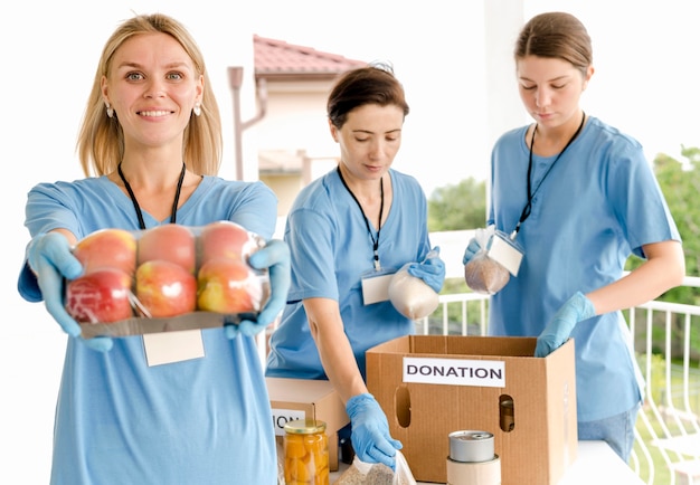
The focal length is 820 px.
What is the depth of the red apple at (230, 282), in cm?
95.7
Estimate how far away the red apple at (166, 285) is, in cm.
94.7
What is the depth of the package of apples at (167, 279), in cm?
95.8
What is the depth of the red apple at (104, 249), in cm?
96.6
